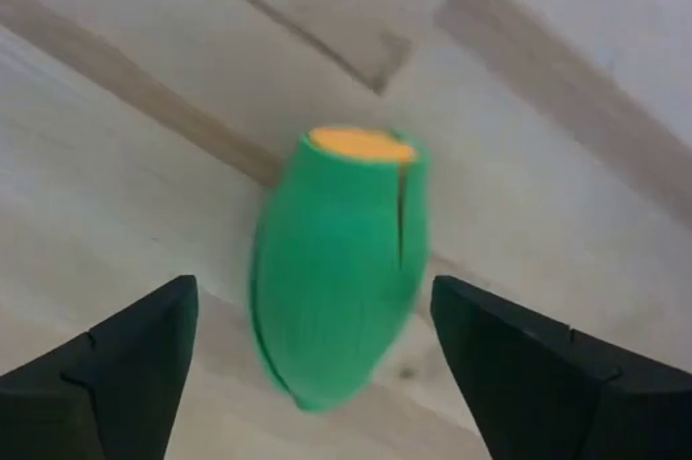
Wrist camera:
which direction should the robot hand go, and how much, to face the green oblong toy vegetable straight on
Needs 0.003 m right and 0.006 m up to point at the green oblong toy vegetable.

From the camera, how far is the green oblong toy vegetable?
Somewhere near 0.109 m.

